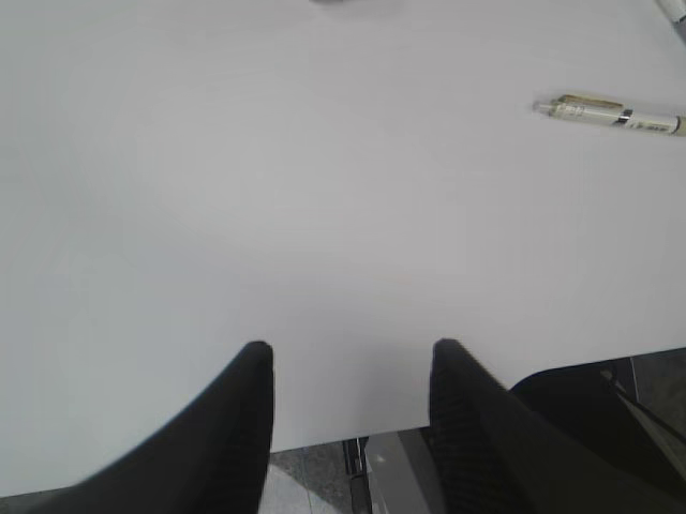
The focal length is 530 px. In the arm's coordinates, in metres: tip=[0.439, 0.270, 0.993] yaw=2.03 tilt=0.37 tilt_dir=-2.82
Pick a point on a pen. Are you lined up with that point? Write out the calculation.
Pen: pixel (570, 107)
Spot straight below the gripper: (330, 287)
Gap right in the picture ≈ 0.154 m
Gap up in the picture ≈ 0.119 m
Picture right, in the arm's axes = (cos(yaw), sin(yaw)) = (cos(2.03), sin(2.03)) = (-0.443, 0.896)
Picture up, in the arm's axes = (-sin(yaw), cos(yaw)) = (-0.896, -0.443)
Move = gap right * picture right + gap up * picture up = 0.154 * (-0.443, 0.896) + 0.119 * (-0.896, -0.443) = (-0.175, 0.085) m
New position = tip + move = (0.439, 0.270) + (-0.175, 0.085) = (0.264, 0.355) m
Distance to move = sqrt((-0.175)^2 + 0.085^2) = 0.195 m
Lined up (within 0.02 m)? 0.195 >= 0.02, so no
